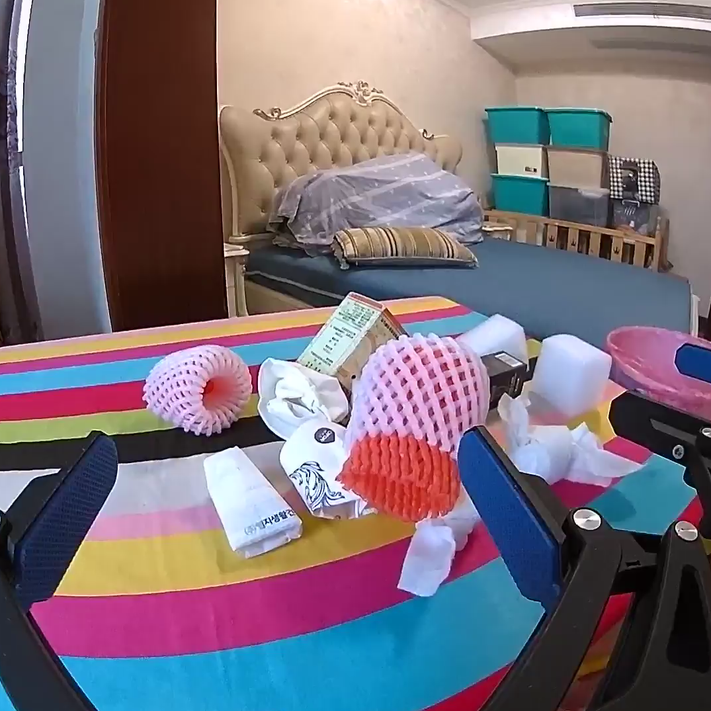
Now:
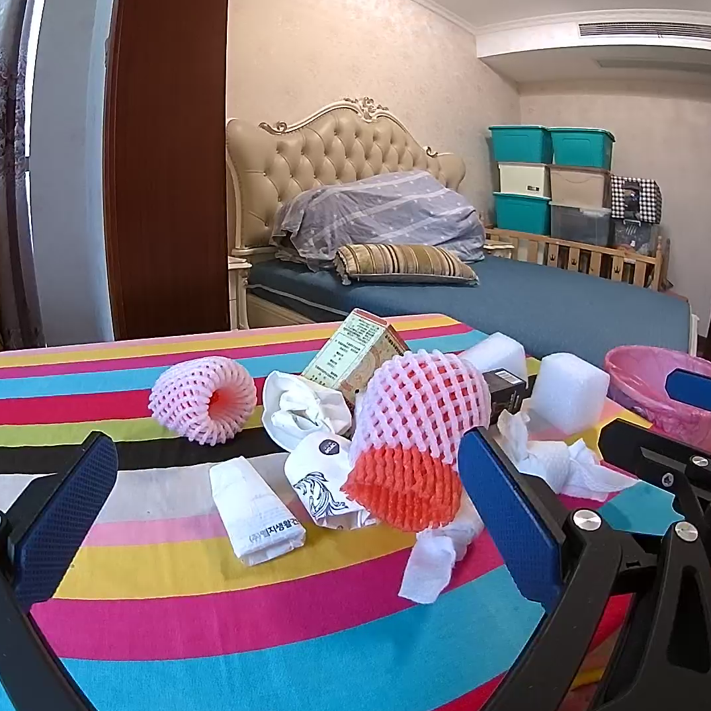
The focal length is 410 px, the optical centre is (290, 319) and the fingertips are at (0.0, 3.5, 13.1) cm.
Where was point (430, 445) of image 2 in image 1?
[427, 433]
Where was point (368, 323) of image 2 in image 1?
[363, 307]
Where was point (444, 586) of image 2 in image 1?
[444, 577]
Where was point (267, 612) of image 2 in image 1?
[264, 606]
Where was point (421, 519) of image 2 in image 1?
[420, 508]
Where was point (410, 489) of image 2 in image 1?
[407, 478]
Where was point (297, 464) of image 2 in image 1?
[293, 453]
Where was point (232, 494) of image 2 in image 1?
[227, 485]
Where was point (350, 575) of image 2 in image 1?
[349, 566]
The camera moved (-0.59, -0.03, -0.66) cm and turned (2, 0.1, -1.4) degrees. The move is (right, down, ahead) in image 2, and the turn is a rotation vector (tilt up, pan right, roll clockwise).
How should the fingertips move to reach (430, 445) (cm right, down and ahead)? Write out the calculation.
Match in image 1: (427, 433)
Lens distortion: too large to triangulate
Depth ≈ 20.7 cm
Right of the camera ≈ 7.6 cm
Down from the camera ≈ 6.9 cm
From the fingertips = (right, down, depth) − fingertips = (7.6, 6.9, 20.7) − (0.0, 3.5, 13.1) = (7.6, 3.4, 7.6) cm
Would the fingertips close on that exact spot? no
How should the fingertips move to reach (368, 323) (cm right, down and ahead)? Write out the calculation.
Match in image 1: (363, 307)
Lens distortion: small
Without the rotation = (363, 307) rotated by (-2, -0.1, 1.4) degrees = (362, 323)
Parallax in x = 362 − 368 = -6 px, too small to triangulate
Depth ≈ 35.7 cm
Right of the camera = (x − centre x) × depth ÷ focal length = (368 − 290) × 35.7 ÷ 410 = 6.8 cm
Down from the camera = (y − centre y) × depth ÷ focal length = (323 − 319) × 35.7 ÷ 410 = 0.3 cm
From the fingertips = (right, down, depth) − fingertips = (6.8, 0.3, 35.7) − (0.0, 3.5, 13.1) = (6.8, -3.2, 22.6) cm
Would the fingertips close on that exact spot? no
